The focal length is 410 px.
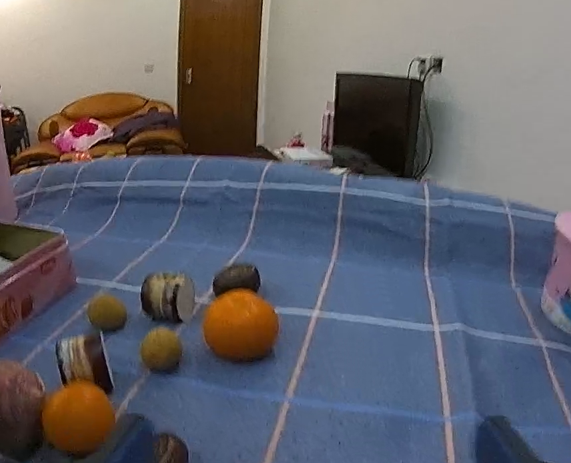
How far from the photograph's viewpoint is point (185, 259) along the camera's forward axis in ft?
1.240

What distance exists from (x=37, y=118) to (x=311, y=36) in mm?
2921

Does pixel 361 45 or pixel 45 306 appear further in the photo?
pixel 361 45

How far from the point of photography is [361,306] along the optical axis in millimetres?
307

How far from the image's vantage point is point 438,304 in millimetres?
311

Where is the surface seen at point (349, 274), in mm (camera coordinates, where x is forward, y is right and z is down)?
(357, 57, 37)

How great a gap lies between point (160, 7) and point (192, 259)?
4373 millimetres

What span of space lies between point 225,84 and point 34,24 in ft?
7.568

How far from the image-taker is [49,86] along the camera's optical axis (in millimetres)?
3645

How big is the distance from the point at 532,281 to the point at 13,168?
3836mm

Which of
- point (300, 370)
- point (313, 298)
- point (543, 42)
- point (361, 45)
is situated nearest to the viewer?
point (300, 370)

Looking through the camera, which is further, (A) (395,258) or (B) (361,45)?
(B) (361,45)

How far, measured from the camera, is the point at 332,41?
2603mm

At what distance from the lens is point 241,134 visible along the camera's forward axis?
15.068ft

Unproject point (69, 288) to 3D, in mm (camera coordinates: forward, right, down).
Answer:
(319, -189, 42)

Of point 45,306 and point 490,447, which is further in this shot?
point 45,306

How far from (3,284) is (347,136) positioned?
6.564 ft

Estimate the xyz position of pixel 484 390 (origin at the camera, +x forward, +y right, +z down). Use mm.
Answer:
(214, 122, 93)

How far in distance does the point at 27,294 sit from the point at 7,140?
4.063 m

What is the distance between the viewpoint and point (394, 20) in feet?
6.013

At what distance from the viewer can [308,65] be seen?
3.085m

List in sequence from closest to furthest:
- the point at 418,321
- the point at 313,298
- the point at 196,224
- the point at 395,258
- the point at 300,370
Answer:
the point at 300,370 → the point at 418,321 → the point at 313,298 → the point at 395,258 → the point at 196,224

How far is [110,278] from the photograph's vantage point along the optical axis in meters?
0.340
